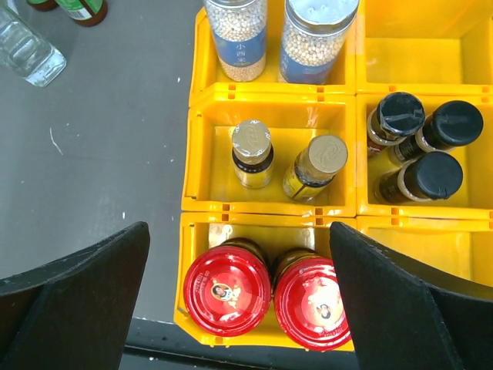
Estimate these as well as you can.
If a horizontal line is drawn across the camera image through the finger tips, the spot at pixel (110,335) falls below it.
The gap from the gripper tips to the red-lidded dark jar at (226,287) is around 8.9 centimetres.
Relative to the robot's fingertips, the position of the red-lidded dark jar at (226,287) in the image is lower.
